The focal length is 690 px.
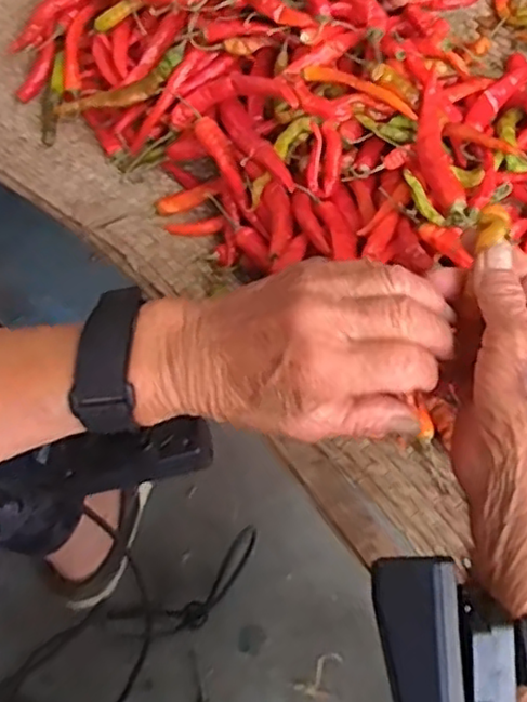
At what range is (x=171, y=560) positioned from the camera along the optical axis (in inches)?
31.13

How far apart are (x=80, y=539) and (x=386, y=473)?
374 millimetres

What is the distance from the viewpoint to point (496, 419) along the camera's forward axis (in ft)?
0.963

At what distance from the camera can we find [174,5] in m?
0.509

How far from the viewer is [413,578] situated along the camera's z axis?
0.282 m

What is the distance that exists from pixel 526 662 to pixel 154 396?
0.182 m

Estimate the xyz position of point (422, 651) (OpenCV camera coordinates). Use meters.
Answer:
(0.059, 0.102, 0.276)

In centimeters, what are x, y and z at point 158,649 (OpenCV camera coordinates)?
(-9.1, 26.5, 76.7)

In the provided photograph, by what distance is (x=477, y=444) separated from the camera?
308 millimetres

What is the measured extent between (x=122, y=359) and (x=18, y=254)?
70.4cm

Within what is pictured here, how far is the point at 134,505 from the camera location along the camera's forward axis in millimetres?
749

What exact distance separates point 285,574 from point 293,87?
1.644 ft

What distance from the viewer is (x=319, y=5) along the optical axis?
0.465 m

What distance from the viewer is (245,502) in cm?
80.0

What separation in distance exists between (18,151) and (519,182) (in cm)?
39.7

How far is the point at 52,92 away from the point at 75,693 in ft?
1.846

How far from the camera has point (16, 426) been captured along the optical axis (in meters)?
0.346

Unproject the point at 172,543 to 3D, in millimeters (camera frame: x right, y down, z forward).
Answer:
(-86, 181, 796)
